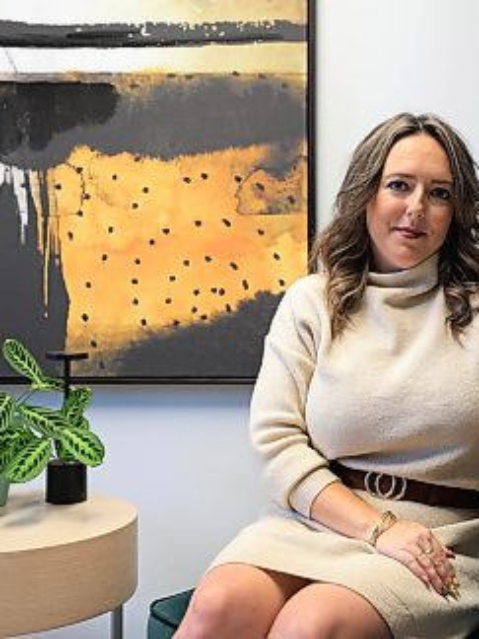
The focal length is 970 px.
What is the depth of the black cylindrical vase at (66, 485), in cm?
192.8
